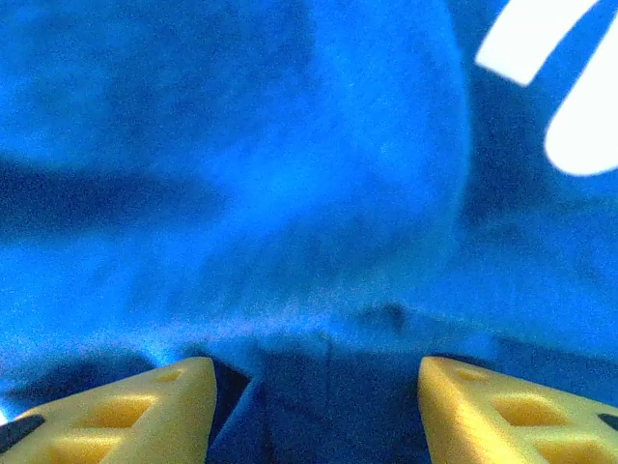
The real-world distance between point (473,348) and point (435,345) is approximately 0.01 m.
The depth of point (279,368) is 0.09 m.
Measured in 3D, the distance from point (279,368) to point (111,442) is 0.04 m.
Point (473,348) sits 0.09 m from the camera.
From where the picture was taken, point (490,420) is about 0.06 m away.
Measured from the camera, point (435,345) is 0.09 m away.
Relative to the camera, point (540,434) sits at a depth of 0.06 m.
